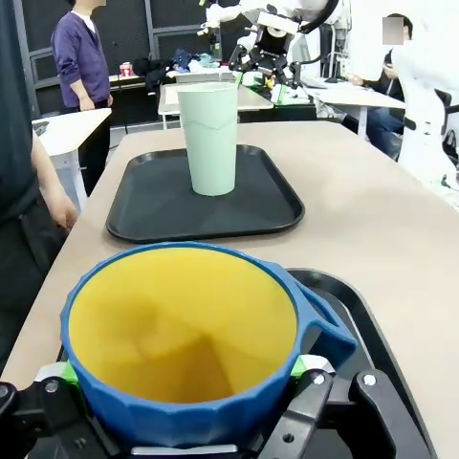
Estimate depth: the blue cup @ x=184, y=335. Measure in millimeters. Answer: ~148 mm
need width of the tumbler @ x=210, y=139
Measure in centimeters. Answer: ~7.5 cm
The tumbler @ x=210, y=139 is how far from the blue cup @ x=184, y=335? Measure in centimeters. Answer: ~37.0 cm
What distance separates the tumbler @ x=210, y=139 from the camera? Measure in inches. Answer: ~18.5 in
